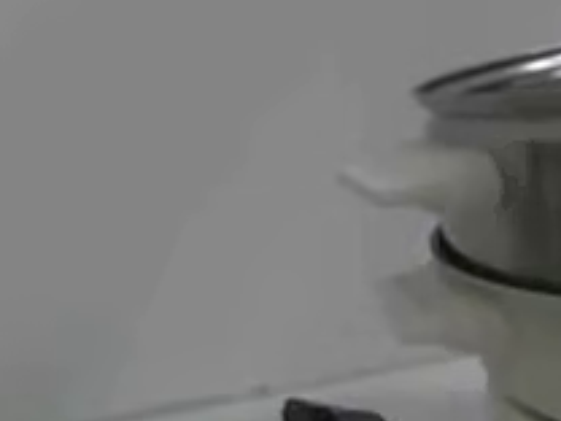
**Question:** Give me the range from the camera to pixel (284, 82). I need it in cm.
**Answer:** 67.0 centimetres, roughly.

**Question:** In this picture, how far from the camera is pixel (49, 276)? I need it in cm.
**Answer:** The depth is 66.0 centimetres.

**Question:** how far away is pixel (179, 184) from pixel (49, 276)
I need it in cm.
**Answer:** About 12.1 centimetres, straight-line.

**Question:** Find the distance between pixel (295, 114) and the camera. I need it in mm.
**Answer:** About 676 millimetres.

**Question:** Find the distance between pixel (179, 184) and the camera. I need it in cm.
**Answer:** 66.8 centimetres from the camera.

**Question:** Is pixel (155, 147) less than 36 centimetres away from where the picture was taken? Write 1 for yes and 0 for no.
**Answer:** 0

